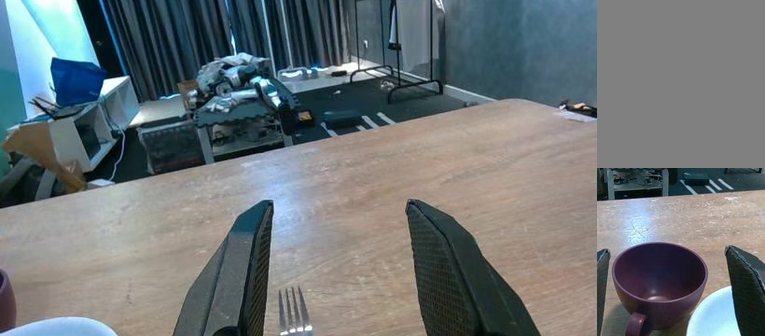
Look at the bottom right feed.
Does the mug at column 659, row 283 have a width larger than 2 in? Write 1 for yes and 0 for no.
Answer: 1
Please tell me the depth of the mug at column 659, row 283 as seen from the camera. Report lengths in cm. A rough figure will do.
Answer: Estimated at 31 cm.
